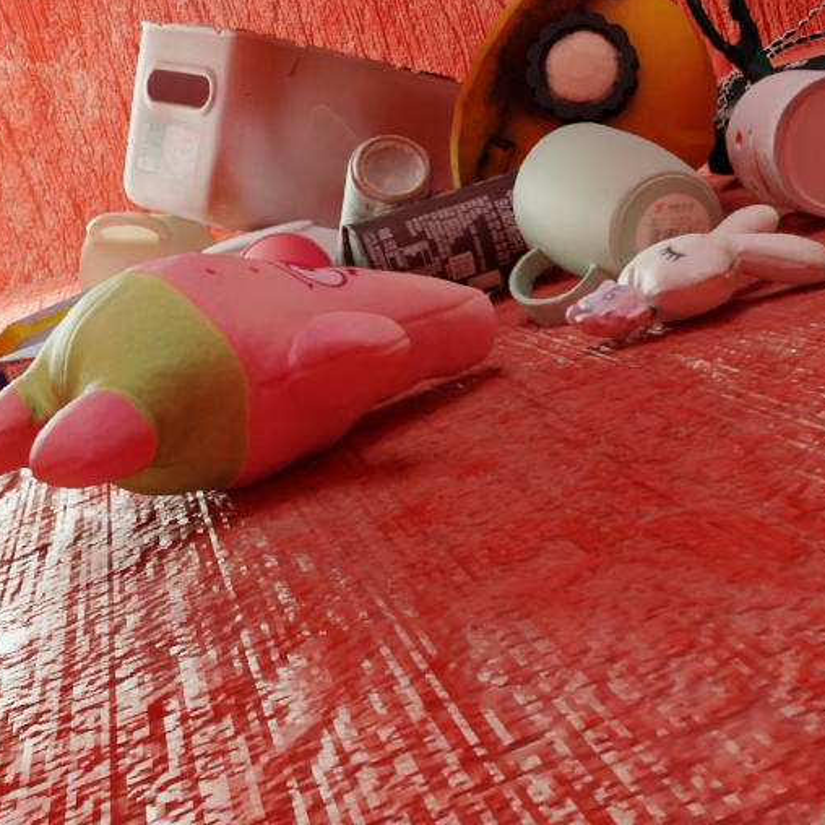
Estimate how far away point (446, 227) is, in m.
0.86
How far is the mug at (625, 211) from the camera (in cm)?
77.0
